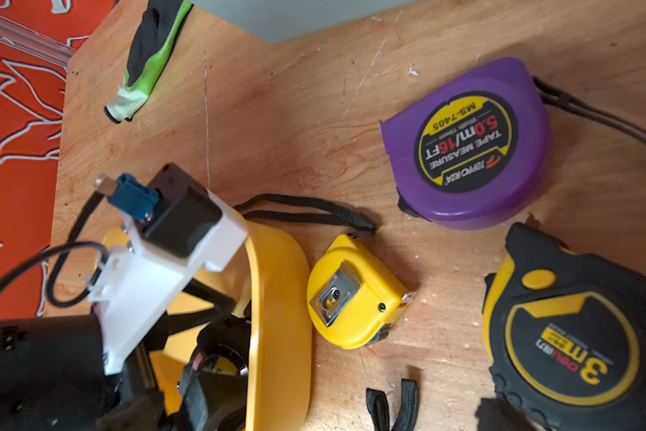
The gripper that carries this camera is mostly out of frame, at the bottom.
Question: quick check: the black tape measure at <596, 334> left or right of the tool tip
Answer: Right

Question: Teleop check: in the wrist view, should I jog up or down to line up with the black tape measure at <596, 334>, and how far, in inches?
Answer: 0.3 in up

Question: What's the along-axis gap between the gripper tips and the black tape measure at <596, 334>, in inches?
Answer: Around 0.9 in

